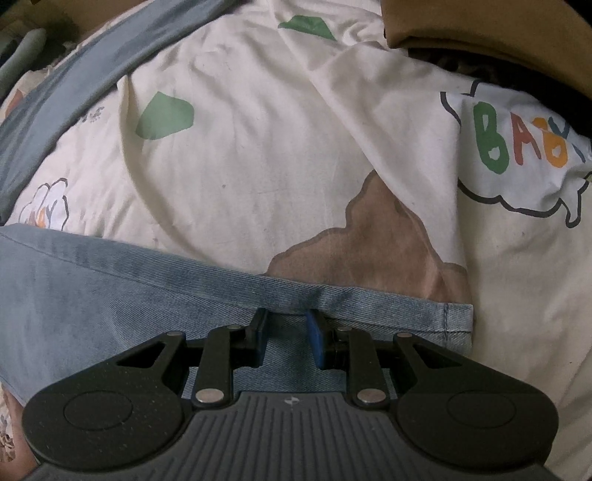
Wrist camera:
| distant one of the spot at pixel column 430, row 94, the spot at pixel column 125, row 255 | spot at pixel column 125, row 255 |
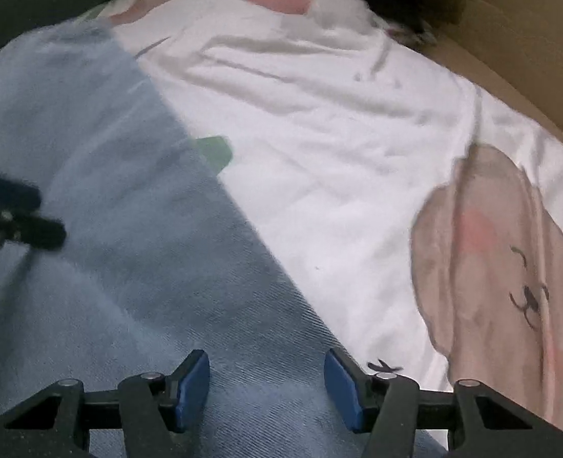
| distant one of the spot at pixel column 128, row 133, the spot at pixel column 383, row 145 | spot at pixel column 383, row 145 |
